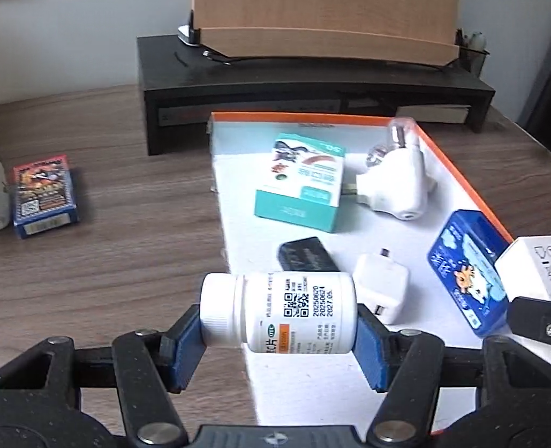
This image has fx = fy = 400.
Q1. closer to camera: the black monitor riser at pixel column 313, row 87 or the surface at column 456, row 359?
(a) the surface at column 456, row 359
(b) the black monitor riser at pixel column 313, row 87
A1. a

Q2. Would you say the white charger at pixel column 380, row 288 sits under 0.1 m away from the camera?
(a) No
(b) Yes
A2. a

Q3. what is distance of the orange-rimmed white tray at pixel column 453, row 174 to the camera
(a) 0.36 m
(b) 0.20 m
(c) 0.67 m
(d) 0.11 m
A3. a

